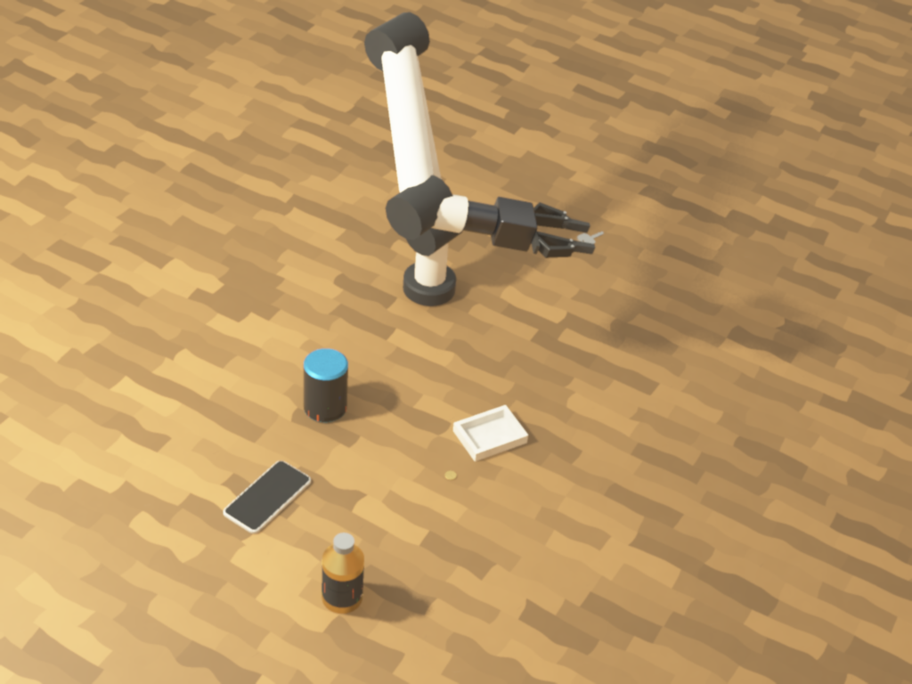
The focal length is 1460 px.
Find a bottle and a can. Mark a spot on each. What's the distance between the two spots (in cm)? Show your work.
Bottle: pixel (342, 574), depth ≈ 212.7 cm
Can: pixel (325, 385), depth ≈ 240.4 cm
Offset across the image ≈ 27.2 cm
Depth offset = 240.4 − 212.7 = 27.7 cm
Straight-line distance = √(offset across the image² + depth offset²) = √(27.2² + 27.7²) = 38.8 cm
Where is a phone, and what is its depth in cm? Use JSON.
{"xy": [266, 497], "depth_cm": 233.3}
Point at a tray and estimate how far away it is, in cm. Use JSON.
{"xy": [490, 433], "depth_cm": 247.7}
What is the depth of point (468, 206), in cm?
231.0
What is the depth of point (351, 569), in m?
2.129
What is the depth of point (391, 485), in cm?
238.0
